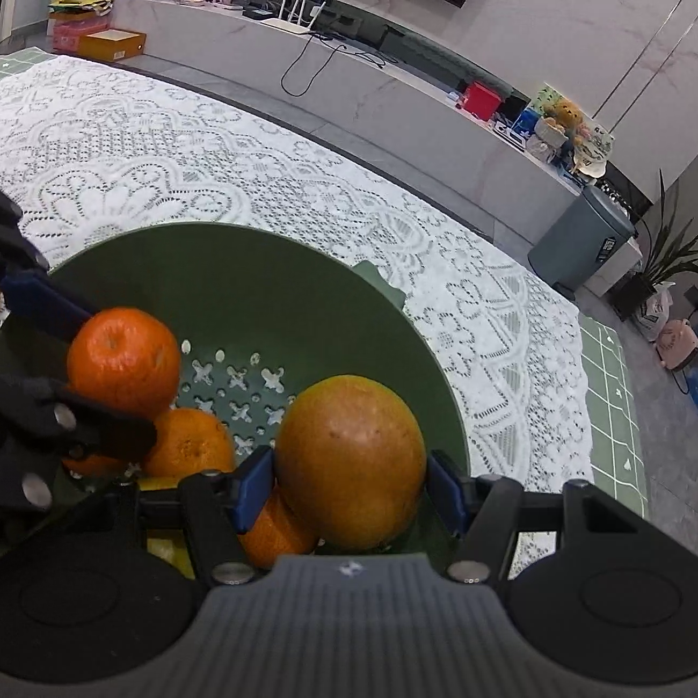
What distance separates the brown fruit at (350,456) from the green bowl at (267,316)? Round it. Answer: about 12 cm
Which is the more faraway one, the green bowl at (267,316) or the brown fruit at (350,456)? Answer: the green bowl
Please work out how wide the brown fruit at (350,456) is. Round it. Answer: about 5 cm
